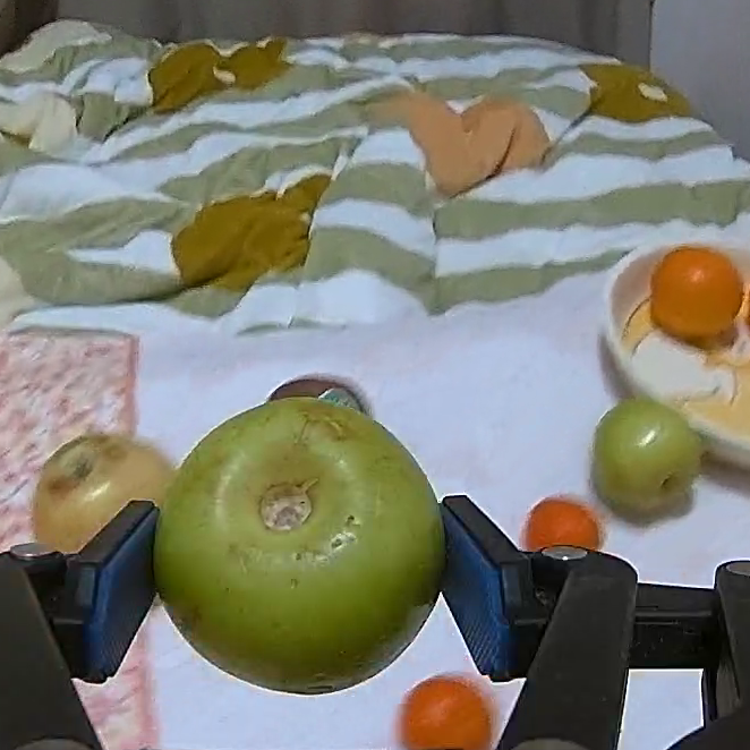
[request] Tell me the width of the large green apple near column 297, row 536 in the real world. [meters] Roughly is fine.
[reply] ~0.05 m
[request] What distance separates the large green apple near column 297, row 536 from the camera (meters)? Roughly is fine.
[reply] ~0.12 m
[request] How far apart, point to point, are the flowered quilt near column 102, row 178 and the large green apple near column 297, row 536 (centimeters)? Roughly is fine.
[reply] ~88 cm
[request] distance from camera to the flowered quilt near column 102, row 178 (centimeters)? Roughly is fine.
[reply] ~95 cm
